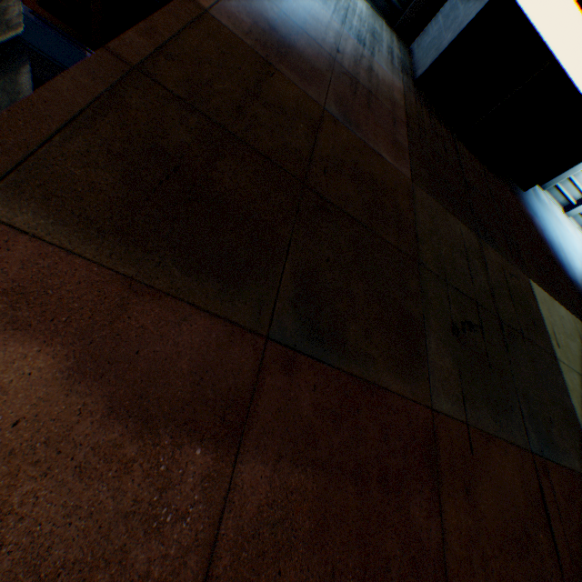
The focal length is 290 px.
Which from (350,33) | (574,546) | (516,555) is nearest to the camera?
(516,555)

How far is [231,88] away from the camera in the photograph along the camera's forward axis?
103 inches

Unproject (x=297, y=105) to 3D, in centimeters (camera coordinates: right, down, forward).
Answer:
(7, -199, 313)

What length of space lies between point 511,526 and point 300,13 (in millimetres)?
6476

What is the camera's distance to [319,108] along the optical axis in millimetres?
3385

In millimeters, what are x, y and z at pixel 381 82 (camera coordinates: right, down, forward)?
(1577, -3636, 5070)

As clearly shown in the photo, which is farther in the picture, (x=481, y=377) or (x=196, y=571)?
(x=481, y=377)

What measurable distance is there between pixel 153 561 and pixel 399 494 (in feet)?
4.69

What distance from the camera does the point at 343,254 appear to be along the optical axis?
2.51m

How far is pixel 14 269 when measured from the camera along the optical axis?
1.24 meters

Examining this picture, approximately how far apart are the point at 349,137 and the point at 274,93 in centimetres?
104

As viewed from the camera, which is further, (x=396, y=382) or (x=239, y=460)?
(x=396, y=382)

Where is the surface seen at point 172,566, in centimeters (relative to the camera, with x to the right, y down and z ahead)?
(-46, 107, 113)

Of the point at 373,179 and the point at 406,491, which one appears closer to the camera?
the point at 406,491

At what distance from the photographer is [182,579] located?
1.13 meters

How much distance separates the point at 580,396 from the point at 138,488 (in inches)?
222

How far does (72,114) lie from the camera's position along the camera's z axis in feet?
5.49

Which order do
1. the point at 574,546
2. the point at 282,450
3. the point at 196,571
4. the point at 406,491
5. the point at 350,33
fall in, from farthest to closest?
the point at 350,33
the point at 574,546
the point at 406,491
the point at 282,450
the point at 196,571

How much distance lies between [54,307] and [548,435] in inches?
179

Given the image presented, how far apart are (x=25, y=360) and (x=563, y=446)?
4845mm

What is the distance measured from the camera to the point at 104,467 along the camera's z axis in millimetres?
1139

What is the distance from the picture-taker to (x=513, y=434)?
111 inches

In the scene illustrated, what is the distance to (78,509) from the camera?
41.6 inches
